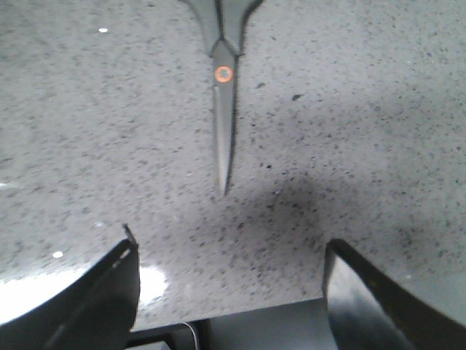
Prompt: Would moving the gripper 9.2 in in its pointing direction leave it still before the scissors?
A) No B) Yes
Response: A

Prompt: In the end effector's frame, what is the left/right and up/down move toward the scissors?
A) 0.3 in left, then 3.2 in down B) 0.3 in left, then 3.2 in up
Response: B

